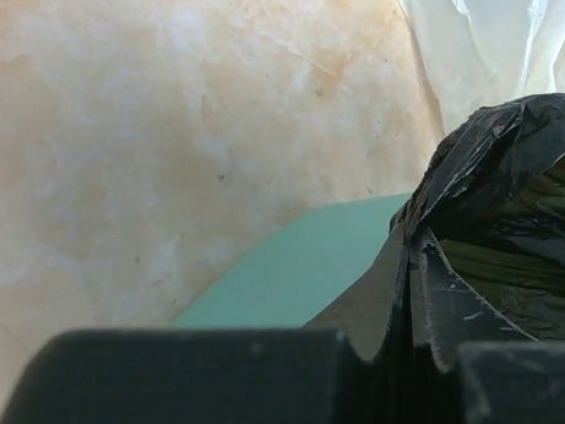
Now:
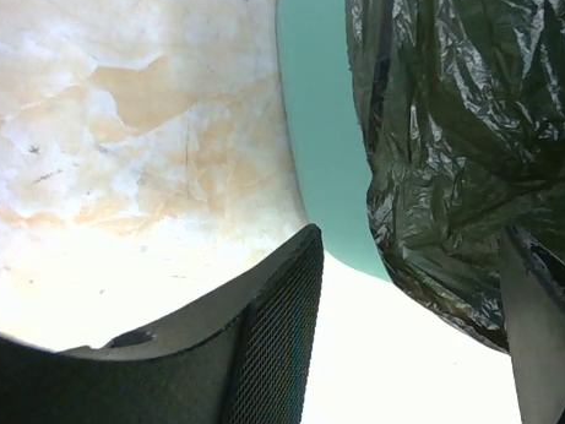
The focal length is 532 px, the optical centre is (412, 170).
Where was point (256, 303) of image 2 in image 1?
on the gripper
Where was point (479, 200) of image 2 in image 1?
moved
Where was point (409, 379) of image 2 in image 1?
out of view
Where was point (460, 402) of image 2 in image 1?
out of view
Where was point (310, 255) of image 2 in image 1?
on the gripper
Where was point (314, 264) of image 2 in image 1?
on the gripper
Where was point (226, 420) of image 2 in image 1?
on the gripper
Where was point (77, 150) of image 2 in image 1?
out of view
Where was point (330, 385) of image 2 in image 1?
out of view
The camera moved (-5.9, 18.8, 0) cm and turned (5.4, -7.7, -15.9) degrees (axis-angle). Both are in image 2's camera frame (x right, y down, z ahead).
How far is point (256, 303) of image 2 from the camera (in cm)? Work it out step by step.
Same point in image 1: it moves with the camera, so can't triangulate
Depth ~ 9.0 cm
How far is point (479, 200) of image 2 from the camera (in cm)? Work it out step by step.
Same point in image 1: it moved, so can't triangulate
Depth ~ 15.1 cm
